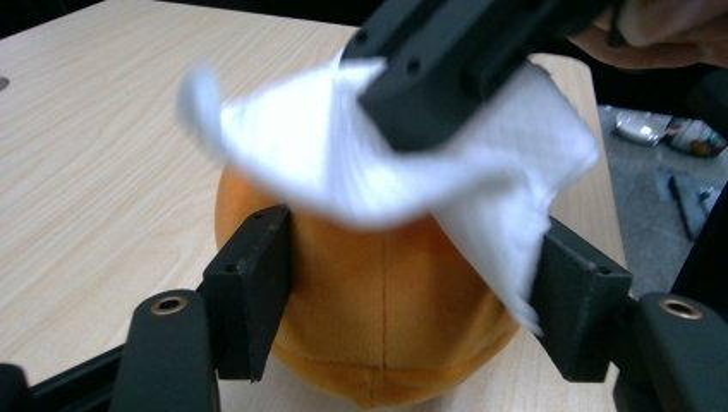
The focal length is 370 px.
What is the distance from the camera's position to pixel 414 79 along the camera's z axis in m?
0.07

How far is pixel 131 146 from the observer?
268 mm

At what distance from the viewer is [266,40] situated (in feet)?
1.31

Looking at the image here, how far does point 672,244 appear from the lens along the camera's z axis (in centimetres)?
106.1

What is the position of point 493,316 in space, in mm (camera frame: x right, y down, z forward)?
(33, 28, 94)

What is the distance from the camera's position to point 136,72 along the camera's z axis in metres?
0.35

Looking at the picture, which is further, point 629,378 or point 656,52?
point 656,52

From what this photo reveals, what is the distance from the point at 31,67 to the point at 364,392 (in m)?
0.44

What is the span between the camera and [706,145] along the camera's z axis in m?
1.33

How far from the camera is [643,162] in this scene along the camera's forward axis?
4.335 feet

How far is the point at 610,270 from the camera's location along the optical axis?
0.07 m

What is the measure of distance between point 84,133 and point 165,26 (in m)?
0.21

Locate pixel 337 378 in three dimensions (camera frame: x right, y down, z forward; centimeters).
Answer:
(-0.7, 4.4, 9.5)

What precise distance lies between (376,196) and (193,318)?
0.04 m

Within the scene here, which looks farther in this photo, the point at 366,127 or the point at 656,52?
the point at 656,52

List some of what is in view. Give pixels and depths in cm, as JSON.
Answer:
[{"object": "round orange plush ball", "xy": [387, 316], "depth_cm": 8.8}]

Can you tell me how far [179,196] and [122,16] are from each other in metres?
0.36

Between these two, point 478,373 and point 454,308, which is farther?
point 478,373
